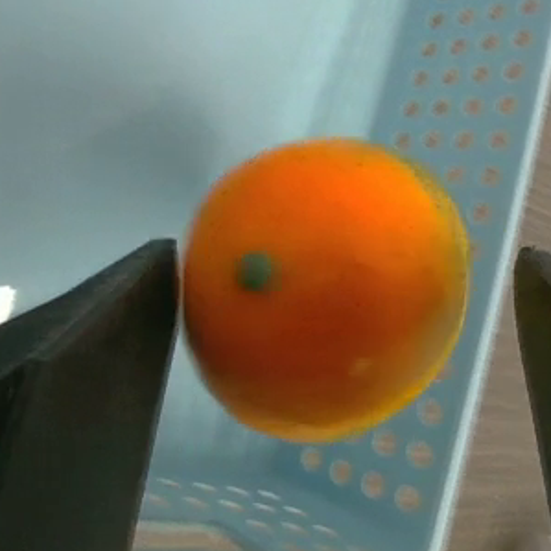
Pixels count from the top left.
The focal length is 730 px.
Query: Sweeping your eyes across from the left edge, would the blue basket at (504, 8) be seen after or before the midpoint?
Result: after
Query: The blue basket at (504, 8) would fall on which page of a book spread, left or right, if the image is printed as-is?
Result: right
